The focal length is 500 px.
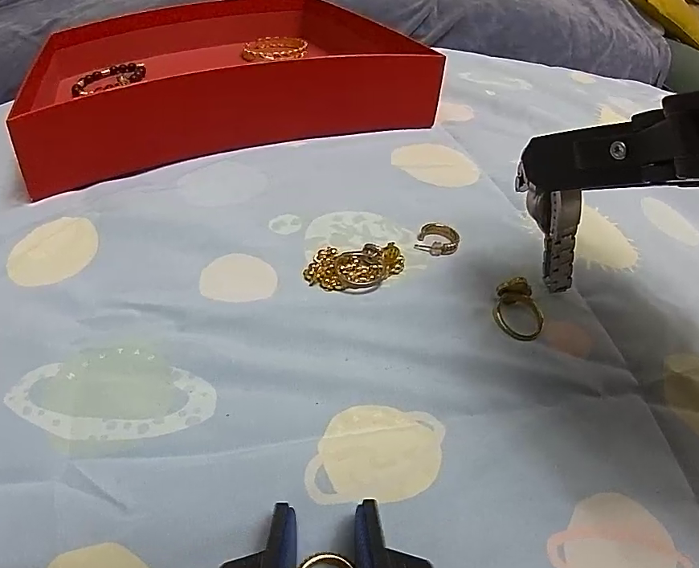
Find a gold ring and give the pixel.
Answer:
(517, 312)

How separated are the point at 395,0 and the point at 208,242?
84.3cm

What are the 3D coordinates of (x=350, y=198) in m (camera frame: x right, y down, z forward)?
(0.001, -0.041, 0.234)

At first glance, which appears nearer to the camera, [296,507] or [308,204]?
[296,507]

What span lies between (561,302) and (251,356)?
127 millimetres

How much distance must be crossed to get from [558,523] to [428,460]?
0.044 meters

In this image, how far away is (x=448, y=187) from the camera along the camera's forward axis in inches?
9.93

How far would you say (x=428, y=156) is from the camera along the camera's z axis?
27.6 centimetres

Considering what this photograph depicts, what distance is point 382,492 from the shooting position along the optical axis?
127 mm

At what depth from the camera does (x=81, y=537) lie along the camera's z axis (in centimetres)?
10.6

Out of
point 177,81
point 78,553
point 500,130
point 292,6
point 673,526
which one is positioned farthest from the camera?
point 292,6

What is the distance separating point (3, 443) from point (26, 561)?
4.2 centimetres

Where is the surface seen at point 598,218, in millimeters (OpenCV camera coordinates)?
(137, -42, 253)

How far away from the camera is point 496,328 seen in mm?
179

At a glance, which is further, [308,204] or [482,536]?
[308,204]

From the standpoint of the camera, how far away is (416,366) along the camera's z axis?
161 mm

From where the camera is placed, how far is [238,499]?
0.121 m

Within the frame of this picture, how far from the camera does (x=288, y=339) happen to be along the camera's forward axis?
16.5cm
